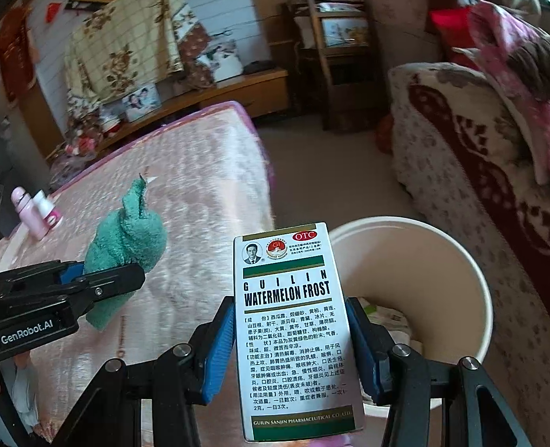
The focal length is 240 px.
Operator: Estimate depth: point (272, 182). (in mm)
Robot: Somewhere near 821 millimetres.
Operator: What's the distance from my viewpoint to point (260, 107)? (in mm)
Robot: Looks like 1394 millimetres.
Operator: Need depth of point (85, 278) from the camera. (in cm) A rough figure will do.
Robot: I'd estimate 10 centimetres.
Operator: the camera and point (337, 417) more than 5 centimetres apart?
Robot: yes
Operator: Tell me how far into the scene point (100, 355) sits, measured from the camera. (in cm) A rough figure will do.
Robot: It's about 18 centimetres away.
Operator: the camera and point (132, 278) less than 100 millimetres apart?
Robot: no
